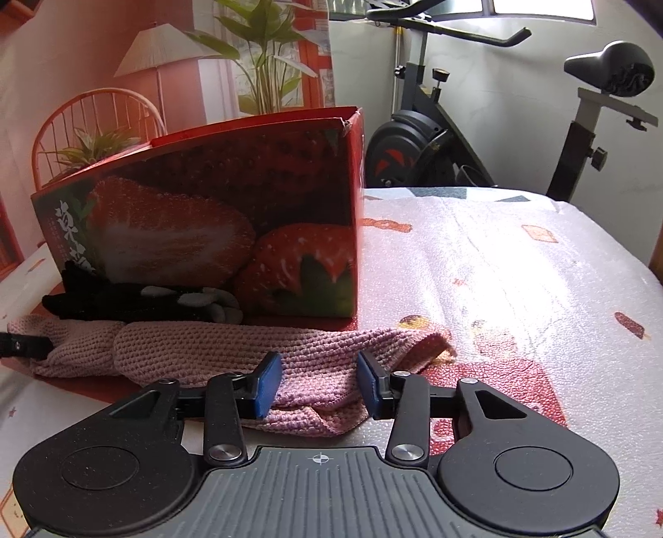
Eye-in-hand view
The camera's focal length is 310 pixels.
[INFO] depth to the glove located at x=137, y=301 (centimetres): 20.0
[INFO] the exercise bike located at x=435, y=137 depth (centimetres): 82.4
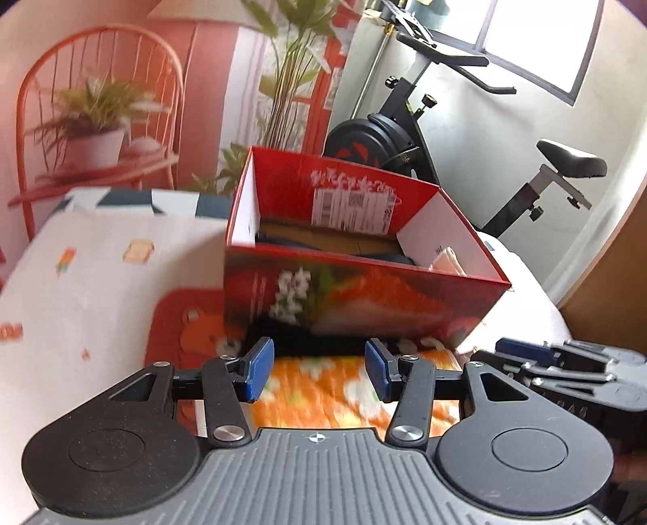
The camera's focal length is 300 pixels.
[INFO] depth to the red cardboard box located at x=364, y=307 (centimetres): 28.8
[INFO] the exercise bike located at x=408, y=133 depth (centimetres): 99.7
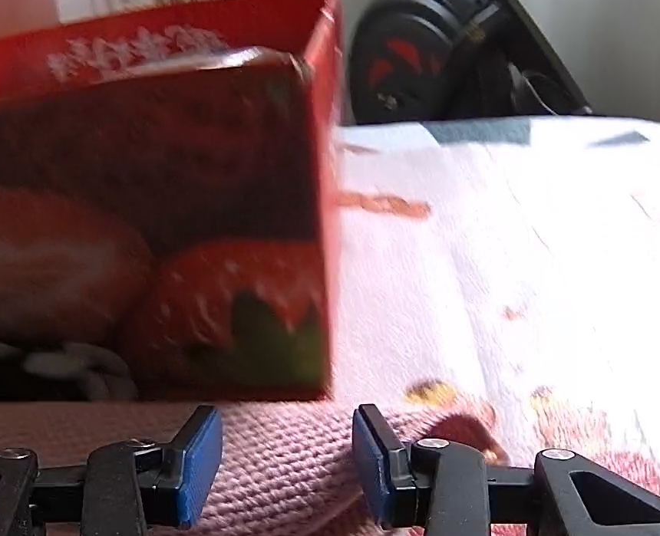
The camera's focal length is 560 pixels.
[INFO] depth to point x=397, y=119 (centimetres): 116.3
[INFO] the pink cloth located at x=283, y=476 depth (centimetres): 16.3
